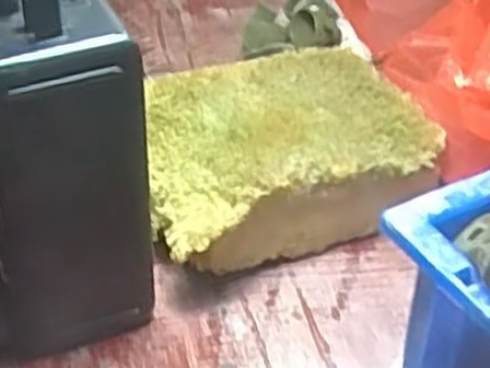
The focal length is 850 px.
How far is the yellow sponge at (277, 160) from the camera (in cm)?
38.6
